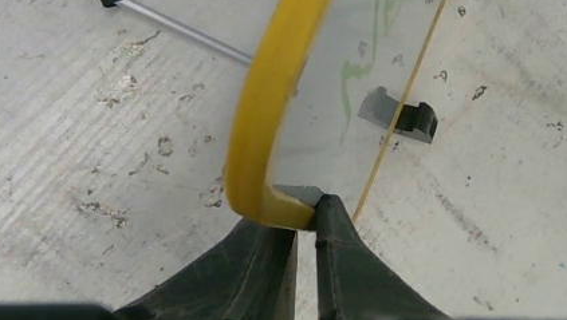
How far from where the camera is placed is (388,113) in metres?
0.291

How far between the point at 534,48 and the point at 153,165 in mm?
215

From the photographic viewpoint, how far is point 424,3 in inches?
11.69

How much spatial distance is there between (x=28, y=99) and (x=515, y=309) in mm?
268

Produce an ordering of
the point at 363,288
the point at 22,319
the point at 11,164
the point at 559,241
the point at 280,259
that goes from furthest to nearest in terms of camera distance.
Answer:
the point at 559,241
the point at 11,164
the point at 280,259
the point at 363,288
the point at 22,319

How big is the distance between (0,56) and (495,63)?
0.801 feet

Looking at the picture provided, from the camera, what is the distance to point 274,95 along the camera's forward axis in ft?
0.237

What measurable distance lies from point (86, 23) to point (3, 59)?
38 millimetres

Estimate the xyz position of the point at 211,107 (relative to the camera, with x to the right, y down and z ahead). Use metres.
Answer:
(-0.034, -0.025, 0.276)

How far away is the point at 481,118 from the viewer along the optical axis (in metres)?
0.308

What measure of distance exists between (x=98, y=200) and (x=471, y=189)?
18.8cm

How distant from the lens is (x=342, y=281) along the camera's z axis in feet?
0.296

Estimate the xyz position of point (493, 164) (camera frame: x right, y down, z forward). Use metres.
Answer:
(0.115, 0.002, 0.310)

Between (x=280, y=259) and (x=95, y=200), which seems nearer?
(x=280, y=259)

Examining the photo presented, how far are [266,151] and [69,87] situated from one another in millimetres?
209

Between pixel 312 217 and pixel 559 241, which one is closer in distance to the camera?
pixel 312 217

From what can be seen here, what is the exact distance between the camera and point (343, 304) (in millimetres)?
81

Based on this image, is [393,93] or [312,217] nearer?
[312,217]

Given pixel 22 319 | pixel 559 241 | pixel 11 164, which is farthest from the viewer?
pixel 559 241

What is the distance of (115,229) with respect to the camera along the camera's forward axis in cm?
26.7

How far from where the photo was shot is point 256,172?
8.0 cm

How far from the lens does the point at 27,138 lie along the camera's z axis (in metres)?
0.259

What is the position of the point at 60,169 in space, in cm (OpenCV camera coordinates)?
(-9.7, 0.4, 26.2)
